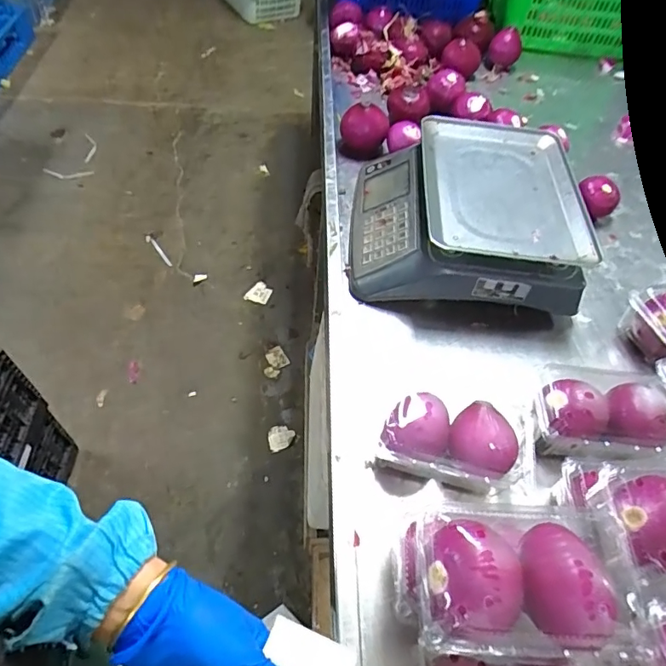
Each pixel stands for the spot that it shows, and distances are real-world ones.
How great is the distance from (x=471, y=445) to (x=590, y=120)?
0.822 metres

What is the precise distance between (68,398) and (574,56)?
1631 millimetres

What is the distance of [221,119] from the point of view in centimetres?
221.8

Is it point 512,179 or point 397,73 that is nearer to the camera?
point 512,179

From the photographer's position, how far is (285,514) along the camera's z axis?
1310 millimetres

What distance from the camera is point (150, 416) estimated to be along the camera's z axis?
1.460 m

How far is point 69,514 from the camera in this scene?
325mm

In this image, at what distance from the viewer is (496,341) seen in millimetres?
712

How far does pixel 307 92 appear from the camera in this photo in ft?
7.040

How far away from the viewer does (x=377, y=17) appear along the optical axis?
1.073 m

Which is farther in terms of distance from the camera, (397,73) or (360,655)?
(397,73)

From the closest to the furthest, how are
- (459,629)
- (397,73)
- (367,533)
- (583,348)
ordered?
(459,629), (367,533), (583,348), (397,73)

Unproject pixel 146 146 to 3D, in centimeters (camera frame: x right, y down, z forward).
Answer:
(-83.2, -83.2, 220.9)

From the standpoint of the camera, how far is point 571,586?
0.364m

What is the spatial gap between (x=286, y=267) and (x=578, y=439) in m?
1.355

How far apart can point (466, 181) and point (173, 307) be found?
48.25 inches

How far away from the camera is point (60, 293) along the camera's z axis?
1.576 metres

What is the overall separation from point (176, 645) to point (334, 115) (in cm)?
89.5

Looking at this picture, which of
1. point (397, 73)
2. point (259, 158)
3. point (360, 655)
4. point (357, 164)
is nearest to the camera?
point (360, 655)

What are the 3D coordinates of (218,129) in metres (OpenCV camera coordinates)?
(-0.520, -0.923, 2.244)

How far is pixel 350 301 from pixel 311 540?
41.0 centimetres

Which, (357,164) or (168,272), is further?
(168,272)

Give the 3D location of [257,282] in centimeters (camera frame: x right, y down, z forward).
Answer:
(-26.9, -18.1, 176.1)
